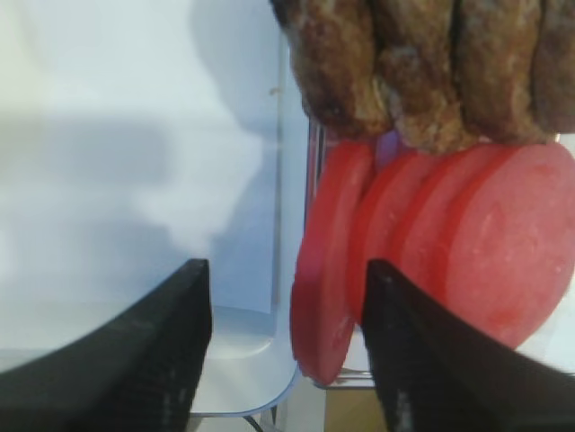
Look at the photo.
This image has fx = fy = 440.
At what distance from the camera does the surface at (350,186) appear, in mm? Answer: 129 mm
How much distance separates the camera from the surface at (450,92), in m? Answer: 0.12 m
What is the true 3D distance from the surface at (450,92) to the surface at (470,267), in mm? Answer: 66 mm
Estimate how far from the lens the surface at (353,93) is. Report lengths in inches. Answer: 4 in
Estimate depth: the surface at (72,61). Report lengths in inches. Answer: 6 in
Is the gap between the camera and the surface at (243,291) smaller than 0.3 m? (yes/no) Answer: Yes
